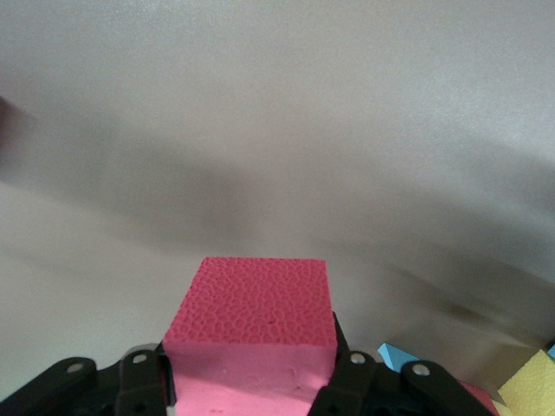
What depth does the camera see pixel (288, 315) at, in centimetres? around 12.3 centimetres
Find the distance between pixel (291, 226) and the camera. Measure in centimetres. around 26.5 centimetres
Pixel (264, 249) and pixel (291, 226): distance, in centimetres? around 3.0 centimetres
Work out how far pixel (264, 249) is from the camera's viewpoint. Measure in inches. around 10.8 inches
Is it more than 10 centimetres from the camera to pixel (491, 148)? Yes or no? yes
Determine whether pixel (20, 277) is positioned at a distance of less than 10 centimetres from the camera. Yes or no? no
